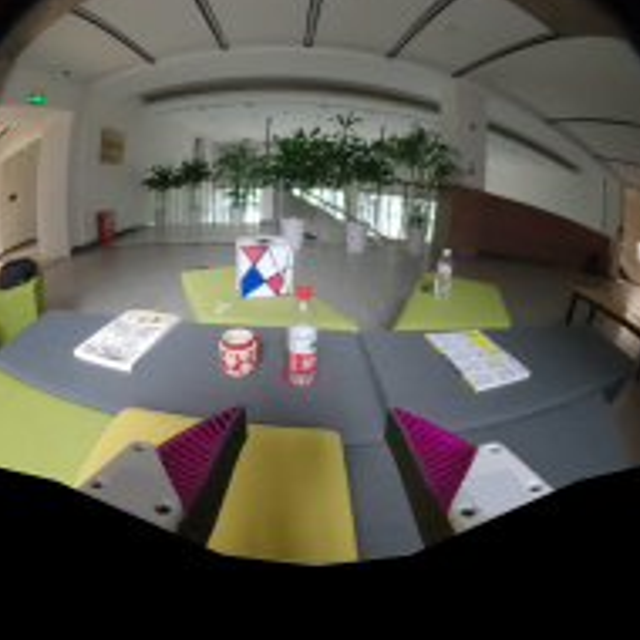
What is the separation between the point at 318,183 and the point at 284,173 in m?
0.483

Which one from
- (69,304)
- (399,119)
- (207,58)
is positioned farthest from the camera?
(399,119)

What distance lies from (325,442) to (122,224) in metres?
6.238

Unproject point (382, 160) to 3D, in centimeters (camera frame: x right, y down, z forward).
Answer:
(87.3, -219.7, 358.6)

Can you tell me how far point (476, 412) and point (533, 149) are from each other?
811.4 centimetres

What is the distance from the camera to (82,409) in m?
0.471

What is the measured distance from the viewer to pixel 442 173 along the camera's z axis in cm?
367.2

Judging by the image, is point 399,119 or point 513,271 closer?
point 513,271

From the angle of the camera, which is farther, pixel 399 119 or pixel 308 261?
pixel 399 119

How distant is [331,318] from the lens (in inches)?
41.17

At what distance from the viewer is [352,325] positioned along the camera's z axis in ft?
3.328

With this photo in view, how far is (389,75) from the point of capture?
3.457 meters

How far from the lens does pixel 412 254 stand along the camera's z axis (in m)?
4.360

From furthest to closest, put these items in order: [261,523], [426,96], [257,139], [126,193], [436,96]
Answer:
[257,139] → [126,193] → [426,96] → [436,96] → [261,523]

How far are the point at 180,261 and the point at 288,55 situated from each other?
3413 mm

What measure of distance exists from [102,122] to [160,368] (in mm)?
5566

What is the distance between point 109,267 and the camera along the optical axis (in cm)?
286.3

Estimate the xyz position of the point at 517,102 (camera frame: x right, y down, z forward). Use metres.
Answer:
(3.477, -3.667, 3.063)

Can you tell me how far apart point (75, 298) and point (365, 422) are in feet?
8.988

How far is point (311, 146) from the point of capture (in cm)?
333.3

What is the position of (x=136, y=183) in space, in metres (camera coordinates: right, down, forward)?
(-3.934, -2.834, 4.870)

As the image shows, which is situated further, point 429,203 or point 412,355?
point 429,203

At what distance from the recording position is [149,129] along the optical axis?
4.703 meters
